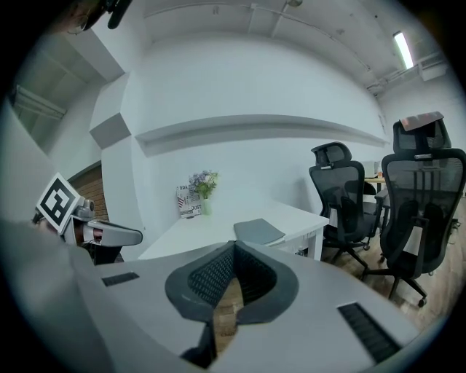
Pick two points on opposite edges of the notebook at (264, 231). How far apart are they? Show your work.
Actual span ≈ 19.3 cm
Endpoints: (234, 231), (282, 231)
Span in pixels = 282 - 234 = 48 px
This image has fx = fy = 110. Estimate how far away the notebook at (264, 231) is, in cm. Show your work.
Depth = focal length * actual span / span in pixels = 110 * 19.3 / 48 = 44.2 cm
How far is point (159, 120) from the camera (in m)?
0.684
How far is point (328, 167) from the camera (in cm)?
67.4
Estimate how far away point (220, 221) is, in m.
0.651
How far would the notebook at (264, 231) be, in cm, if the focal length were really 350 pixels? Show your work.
Depth = focal length * actual span / span in pixels = 350 * 19.3 / 48 = 140.7 cm
